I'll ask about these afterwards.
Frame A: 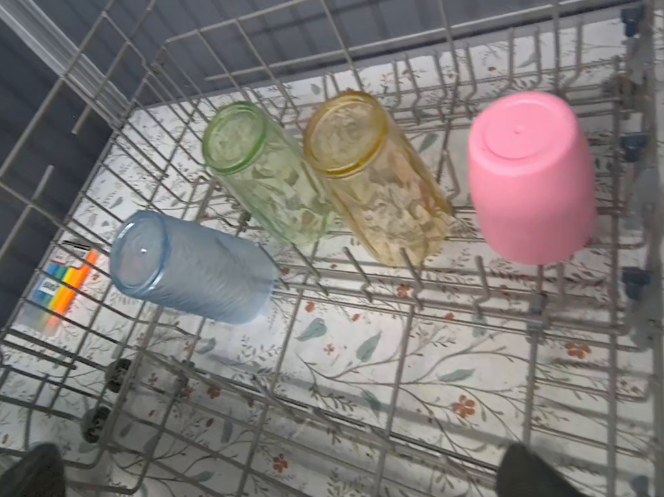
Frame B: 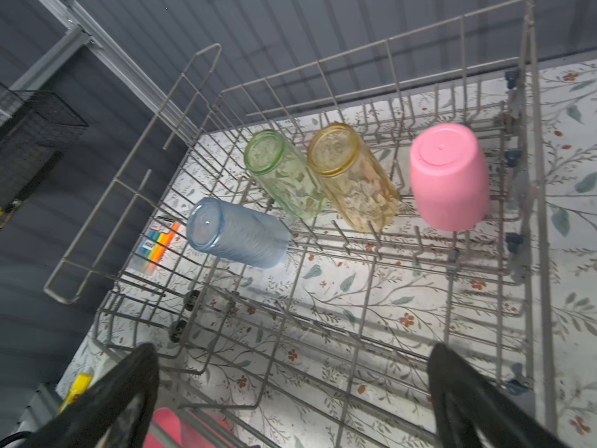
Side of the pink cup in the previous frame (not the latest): right.
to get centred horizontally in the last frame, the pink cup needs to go left.
